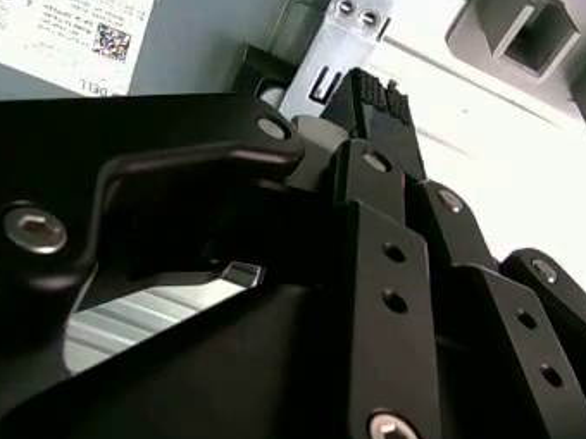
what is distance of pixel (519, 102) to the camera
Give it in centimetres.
37.9 centimetres
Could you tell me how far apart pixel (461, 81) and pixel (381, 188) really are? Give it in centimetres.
27.2 centimetres
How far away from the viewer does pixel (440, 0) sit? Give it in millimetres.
347 millimetres
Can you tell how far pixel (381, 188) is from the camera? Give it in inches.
4.8 inches
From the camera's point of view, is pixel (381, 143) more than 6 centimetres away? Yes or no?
yes
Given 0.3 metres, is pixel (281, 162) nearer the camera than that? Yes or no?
yes
